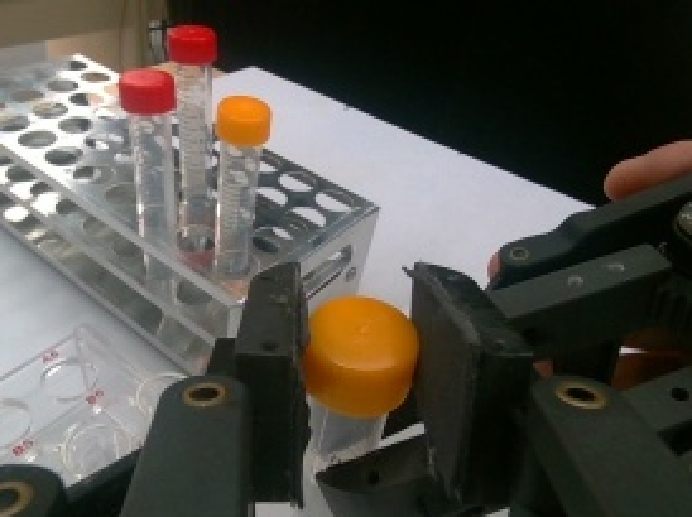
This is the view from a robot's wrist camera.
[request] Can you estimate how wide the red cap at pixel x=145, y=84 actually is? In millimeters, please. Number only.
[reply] 19
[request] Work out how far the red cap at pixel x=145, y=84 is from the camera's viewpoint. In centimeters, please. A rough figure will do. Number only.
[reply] 20
